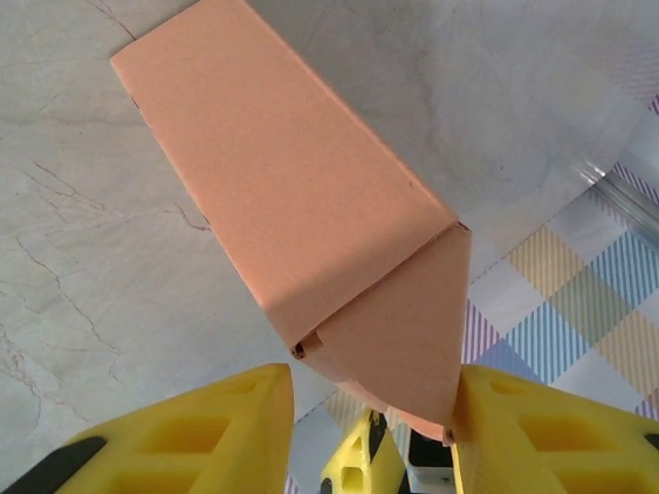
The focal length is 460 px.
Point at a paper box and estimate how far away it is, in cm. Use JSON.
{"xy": [344, 247], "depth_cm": 8.9}
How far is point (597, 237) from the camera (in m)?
0.72
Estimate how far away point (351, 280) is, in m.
0.09
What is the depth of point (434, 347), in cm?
8.4
